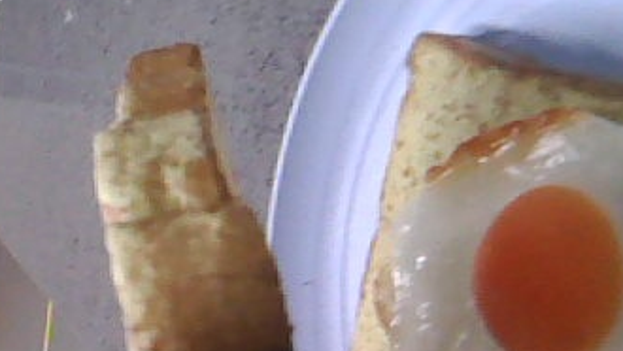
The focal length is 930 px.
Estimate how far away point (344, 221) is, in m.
0.305
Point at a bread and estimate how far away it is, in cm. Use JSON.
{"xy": [193, 267], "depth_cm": 10.2}
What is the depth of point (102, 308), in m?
0.547
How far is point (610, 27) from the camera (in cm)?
22.4
